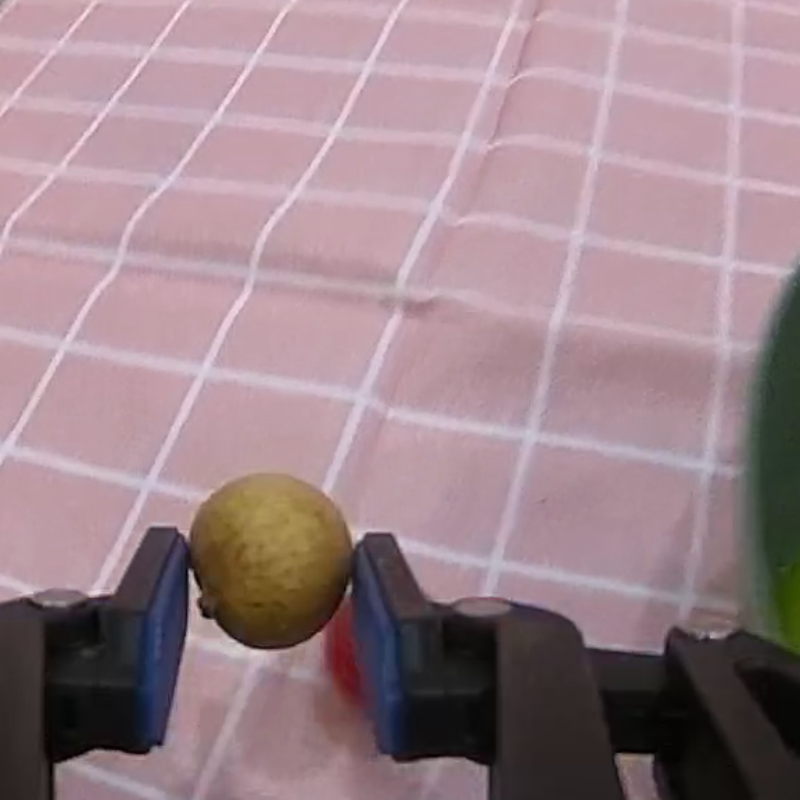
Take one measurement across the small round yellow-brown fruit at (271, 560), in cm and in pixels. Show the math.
Actual span: about 2.4 cm
Endpoints: (271, 473), (271, 649)
Span in pixels = 649 - 473 = 176 px
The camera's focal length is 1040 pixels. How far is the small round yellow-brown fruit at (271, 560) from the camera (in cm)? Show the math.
Depth = focal length * actual span / span in pixels = 1040 * 2.4 / 176 = 14.2 cm
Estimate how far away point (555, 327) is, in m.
0.28
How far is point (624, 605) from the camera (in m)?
0.23
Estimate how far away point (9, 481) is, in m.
0.28
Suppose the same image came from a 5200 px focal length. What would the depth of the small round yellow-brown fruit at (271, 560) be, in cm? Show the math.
Depth = focal length * actual span / span in pixels = 5200 * 2.4 / 176 = 70.9 cm
